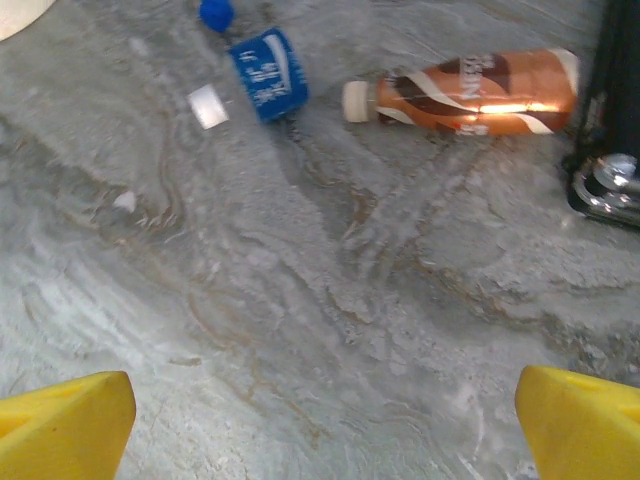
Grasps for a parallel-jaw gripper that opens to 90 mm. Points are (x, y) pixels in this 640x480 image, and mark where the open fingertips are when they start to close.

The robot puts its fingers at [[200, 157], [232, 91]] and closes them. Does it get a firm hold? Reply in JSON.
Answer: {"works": false, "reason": "blocked"}

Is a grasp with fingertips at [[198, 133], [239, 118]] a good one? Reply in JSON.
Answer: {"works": true}

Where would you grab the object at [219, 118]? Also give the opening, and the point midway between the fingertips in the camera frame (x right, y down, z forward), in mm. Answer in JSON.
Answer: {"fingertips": [[204, 148], [224, 98]], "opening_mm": 52, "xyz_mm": [-90, -100, 331]}

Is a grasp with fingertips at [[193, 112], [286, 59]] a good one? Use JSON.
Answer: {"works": false, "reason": "blocked"}

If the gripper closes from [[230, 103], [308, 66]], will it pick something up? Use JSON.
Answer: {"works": true}

